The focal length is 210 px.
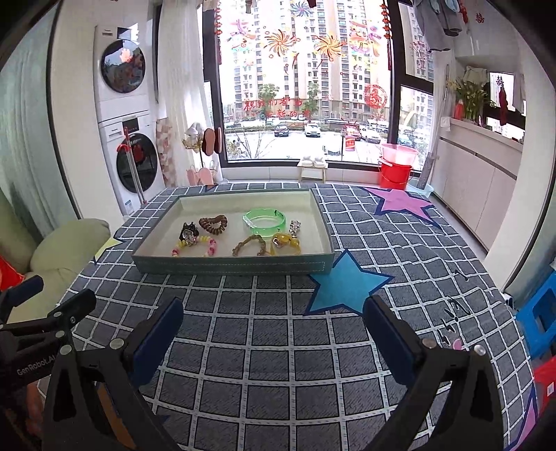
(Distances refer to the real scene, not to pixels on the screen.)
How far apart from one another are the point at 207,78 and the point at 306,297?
7.150ft

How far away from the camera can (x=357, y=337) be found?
195 millimetres

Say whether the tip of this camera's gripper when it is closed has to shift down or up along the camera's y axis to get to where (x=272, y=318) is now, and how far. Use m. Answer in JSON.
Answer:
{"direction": "down", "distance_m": 0.053}

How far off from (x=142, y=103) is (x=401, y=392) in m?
2.06

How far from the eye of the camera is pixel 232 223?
0.38m

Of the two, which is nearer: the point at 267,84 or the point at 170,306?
the point at 170,306

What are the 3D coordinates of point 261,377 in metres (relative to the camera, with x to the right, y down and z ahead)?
(-0.010, 0.130, 0.167)

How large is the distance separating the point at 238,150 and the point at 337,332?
2.16 m

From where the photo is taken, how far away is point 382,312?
0.08m

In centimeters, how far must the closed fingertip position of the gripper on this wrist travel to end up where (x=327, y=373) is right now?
11.1

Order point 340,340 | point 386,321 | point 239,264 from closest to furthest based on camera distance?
point 386,321
point 340,340
point 239,264

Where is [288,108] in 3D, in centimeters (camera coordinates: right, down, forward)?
(15.9, -121.9, 176.4)

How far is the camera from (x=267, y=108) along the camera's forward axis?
1.78 meters

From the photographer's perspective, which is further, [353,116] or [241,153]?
[241,153]

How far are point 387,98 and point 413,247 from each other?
2.02m

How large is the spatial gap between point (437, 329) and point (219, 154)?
2246 millimetres

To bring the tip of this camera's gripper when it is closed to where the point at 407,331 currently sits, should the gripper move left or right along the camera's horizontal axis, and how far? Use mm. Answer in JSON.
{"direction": "right", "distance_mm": 53}

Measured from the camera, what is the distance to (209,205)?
0.44 meters

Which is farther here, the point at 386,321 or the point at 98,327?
the point at 98,327

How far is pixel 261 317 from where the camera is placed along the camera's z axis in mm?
225

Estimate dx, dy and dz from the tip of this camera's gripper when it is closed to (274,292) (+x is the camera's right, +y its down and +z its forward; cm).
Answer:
(0.2, 3.1, 12.7)

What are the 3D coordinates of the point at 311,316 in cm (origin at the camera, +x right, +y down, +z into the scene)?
(4.4, 8.8, 22.4)

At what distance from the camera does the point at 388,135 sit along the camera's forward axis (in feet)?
5.64

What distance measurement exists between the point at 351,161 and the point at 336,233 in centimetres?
190.4

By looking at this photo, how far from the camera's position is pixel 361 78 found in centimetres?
145.9

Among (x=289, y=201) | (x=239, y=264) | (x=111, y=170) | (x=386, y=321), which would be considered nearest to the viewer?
(x=386, y=321)

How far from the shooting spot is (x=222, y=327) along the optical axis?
0.21 meters
